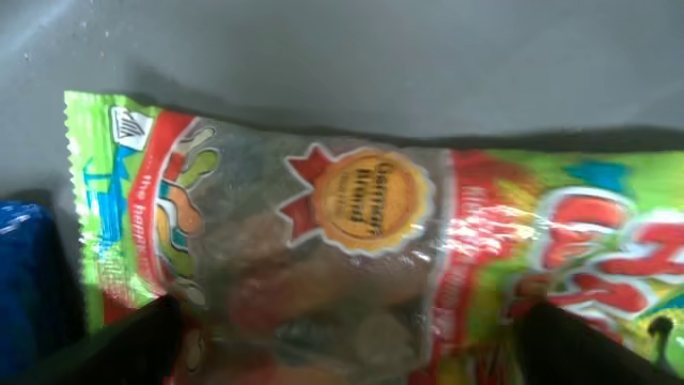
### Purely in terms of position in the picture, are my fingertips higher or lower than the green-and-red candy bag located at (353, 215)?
Lower

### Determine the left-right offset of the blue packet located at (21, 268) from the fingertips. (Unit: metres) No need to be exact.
Left: 0.09 m

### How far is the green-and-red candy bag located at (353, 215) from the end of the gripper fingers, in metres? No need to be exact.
Roughly 0.03 m

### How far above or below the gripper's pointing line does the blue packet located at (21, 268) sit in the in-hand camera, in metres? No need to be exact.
Up: 0.01 m

